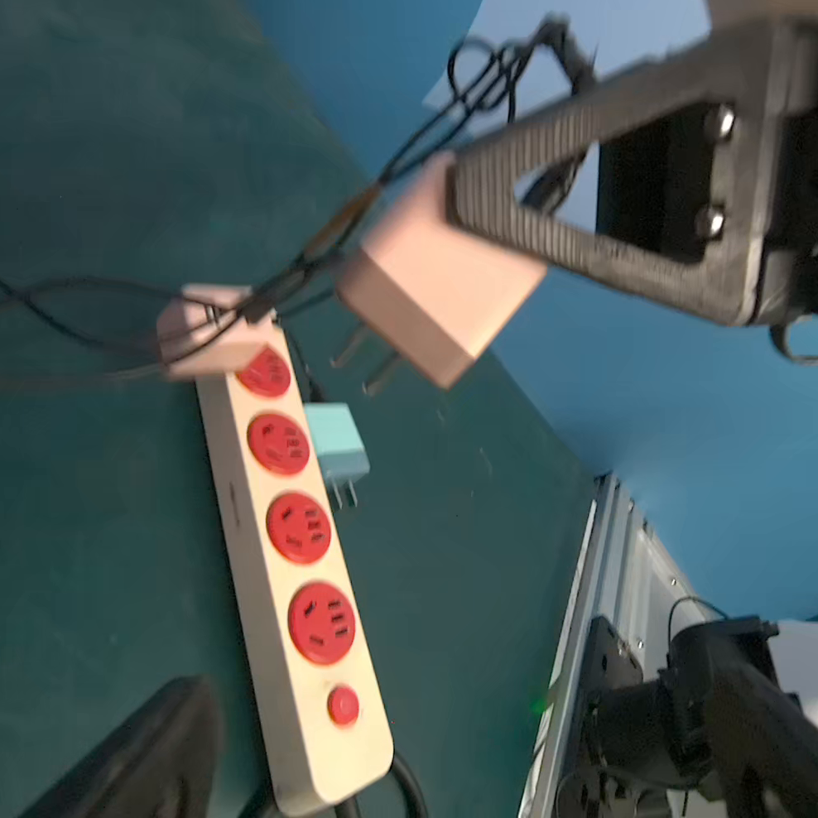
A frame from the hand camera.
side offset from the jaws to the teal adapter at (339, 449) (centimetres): left: 7.4
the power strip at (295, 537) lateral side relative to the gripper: left
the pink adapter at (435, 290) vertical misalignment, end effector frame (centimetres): up: 4.3
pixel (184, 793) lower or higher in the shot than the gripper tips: lower
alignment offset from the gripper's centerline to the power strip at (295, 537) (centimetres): left: 8.2 / down: 10.9
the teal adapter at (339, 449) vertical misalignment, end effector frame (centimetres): down: 10.6
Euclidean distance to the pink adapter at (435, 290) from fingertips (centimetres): 7.1
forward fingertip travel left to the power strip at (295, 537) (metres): 0.142
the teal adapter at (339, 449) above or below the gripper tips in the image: above
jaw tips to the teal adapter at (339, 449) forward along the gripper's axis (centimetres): 20.5
